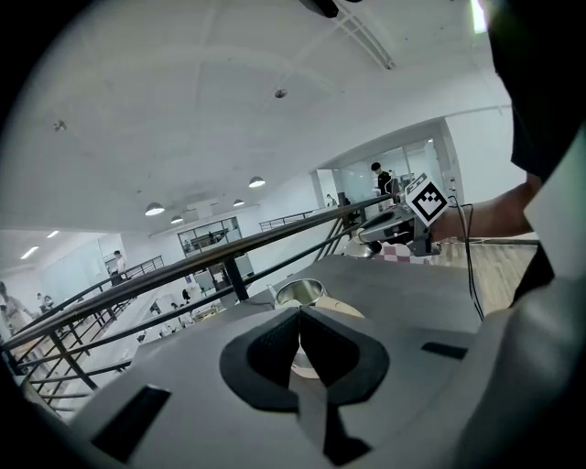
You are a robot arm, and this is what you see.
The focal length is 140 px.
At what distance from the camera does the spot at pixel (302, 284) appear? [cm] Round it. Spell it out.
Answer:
thirty centimetres
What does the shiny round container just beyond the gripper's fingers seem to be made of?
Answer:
It seems to be made of metal.
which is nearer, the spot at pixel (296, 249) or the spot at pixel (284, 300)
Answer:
the spot at pixel (284, 300)
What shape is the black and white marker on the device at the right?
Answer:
Square
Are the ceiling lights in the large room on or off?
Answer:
The ceiling lights are on.
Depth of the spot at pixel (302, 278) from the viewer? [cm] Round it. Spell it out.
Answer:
seventy-two centimetres
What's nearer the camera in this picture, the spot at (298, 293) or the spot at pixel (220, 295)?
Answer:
the spot at (298, 293)
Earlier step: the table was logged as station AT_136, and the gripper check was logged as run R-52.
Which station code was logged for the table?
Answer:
The table was logged as station AT_136.
